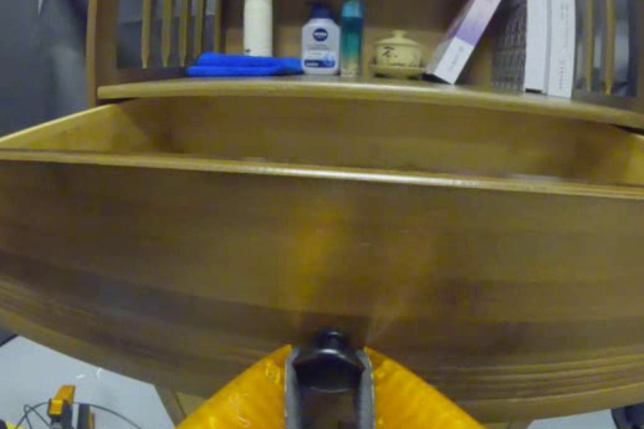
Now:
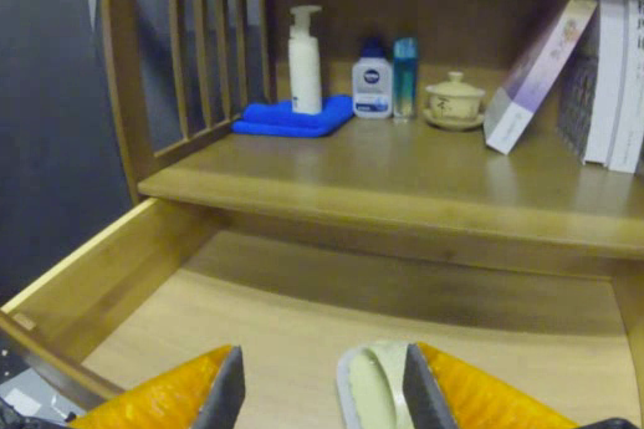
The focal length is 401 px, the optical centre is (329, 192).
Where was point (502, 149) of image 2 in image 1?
[447, 79]
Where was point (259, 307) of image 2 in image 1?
hidden
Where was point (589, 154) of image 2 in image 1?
[528, 83]
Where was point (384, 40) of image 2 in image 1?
[333, 4]
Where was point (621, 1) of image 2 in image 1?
out of view
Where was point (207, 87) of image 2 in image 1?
[171, 25]
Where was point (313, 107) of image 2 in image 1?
[266, 54]
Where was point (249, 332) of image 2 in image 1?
hidden
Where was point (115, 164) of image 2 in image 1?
hidden
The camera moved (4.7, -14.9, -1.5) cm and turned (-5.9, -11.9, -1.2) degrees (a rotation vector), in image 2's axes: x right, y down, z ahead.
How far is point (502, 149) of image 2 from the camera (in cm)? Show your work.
Same point in image 1: (447, 79)
Lens distortion: too large to triangulate
Estimated depth ≈ 42.8 cm
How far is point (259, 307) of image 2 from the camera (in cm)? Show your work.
Same point in image 1: hidden, so can't triangulate
Estimated depth ≈ 36.4 cm
